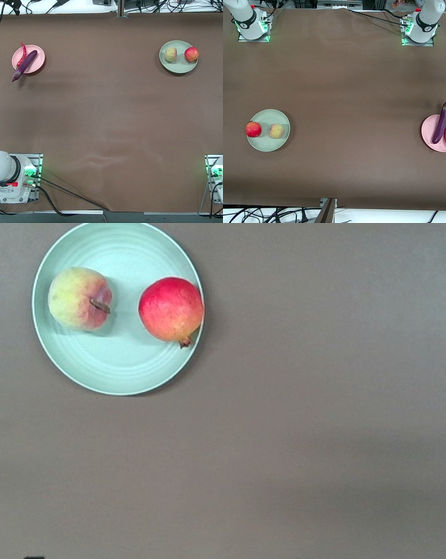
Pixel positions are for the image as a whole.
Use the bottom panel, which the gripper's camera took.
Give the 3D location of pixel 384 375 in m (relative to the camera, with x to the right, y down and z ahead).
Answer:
(0.224, -0.021, 0.599)

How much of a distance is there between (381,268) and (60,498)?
56.3 cm

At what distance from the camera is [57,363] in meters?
0.565

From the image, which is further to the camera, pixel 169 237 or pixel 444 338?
pixel 444 338

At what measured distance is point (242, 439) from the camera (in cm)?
61.0

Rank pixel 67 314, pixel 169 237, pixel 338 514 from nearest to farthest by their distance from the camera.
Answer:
pixel 67 314
pixel 169 237
pixel 338 514

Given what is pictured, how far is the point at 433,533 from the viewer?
2.083 ft

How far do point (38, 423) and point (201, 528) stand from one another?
0.948 ft

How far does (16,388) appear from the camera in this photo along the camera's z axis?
59.5 cm

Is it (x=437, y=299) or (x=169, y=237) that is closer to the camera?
(x=169, y=237)

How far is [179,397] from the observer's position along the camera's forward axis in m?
0.601

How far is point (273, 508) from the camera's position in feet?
2.055

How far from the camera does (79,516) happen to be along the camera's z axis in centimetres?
62.5

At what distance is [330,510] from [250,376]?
235mm

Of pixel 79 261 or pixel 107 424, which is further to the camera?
pixel 107 424

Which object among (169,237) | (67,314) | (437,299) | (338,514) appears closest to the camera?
(67,314)

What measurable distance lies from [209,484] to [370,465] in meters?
0.237

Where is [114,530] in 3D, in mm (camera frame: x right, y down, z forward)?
(-167, 214, 629)

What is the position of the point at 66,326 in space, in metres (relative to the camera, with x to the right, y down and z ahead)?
(-0.201, -0.082, 0.537)

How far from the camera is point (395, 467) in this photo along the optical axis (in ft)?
2.034

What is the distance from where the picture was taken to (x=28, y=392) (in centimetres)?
59.6

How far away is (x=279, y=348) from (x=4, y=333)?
38.6cm
